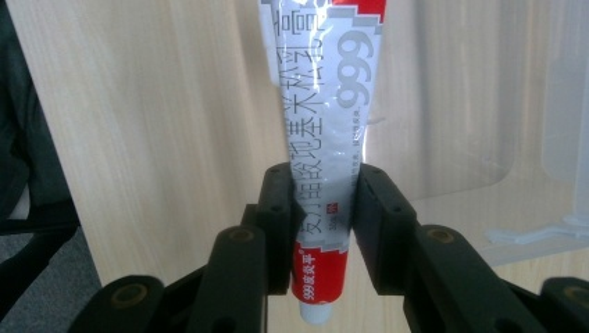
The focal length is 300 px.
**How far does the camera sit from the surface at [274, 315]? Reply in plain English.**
Seen from the camera, the surface at [274, 315] lies at a depth of 29.8cm.

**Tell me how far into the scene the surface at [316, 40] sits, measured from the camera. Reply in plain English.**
The depth of the surface at [316, 40] is 7.2cm.

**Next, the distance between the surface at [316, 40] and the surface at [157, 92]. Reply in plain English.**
The distance from the surface at [316, 40] to the surface at [157, 92] is 19.6cm.

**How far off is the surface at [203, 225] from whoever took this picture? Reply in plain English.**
The image puts the surface at [203, 225] at a depth of 26.3cm.

